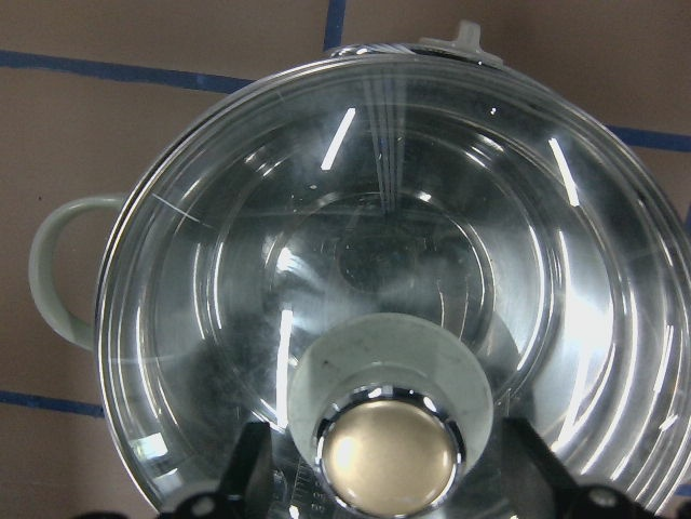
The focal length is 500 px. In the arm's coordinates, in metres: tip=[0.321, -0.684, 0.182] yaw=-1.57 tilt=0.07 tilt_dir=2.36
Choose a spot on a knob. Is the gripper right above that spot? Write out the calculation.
Knob: at (389, 460)
Going straight down, the gripper lands at: (384, 440)
Error right in the image ~ 0.001 m
Error up in the image ~ 0.004 m
Image right, in the arm's axes = (cos(yaw), sin(yaw)) = (cos(-1.57), sin(-1.57)) = (0.001, -1.000)
Image up, in the arm's axes = (-sin(yaw), cos(yaw)) = (1.000, 0.001)
Move = error right * image right + error up * image up = 0.001 * (0.001, -1.000) + 0.004 * (1.000, 0.001) = (0.004, -0.001) m
Target = tip + move = (0.321, -0.684) + (0.004, -0.001) = (0.325, -0.685) m
Length of the move = sqrt(0.004**2 + (-0.001)**2) = 0.004 m
Lined up (within 0.02 m)? 0.004 < 0.02, so yes
